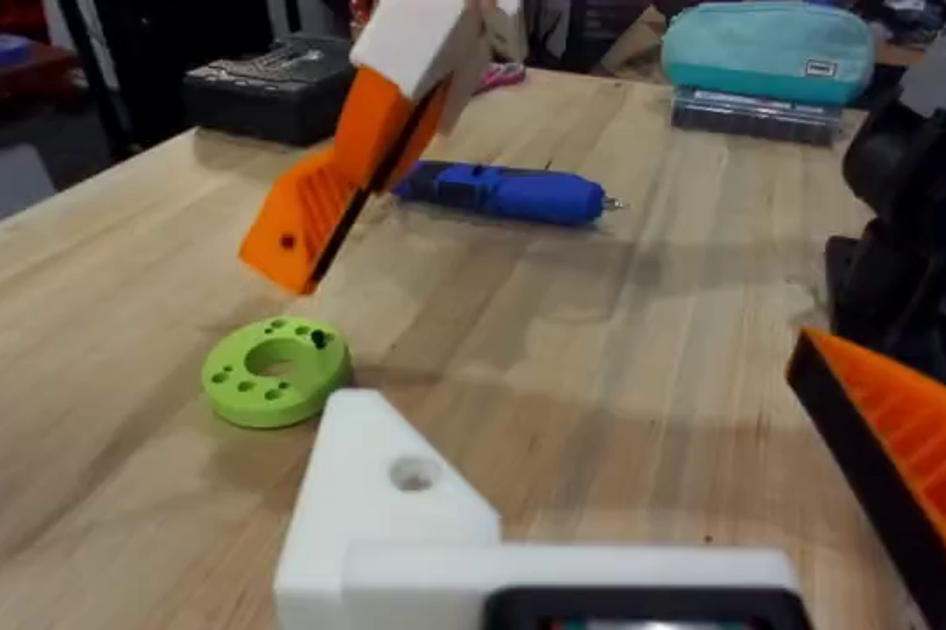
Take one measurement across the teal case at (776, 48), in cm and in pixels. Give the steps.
True span ~ 23.3 cm
Opposite edges: (665, 35), (874, 61)
Apparent span = sqrt((874 - 665)**2 + (61 - 35)**2) = 211 px
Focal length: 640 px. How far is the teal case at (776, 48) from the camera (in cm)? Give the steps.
Depth = focal length * true span / apparent span = 640 * 23.3 / 211 = 70.7 cm
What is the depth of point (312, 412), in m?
0.381
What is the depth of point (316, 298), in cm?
48.6
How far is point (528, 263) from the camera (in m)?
0.529
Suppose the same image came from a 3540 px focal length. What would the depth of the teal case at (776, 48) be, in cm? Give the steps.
Depth = focal length * true span / apparent span = 3540 * 23.3 / 211 = 390.9 cm
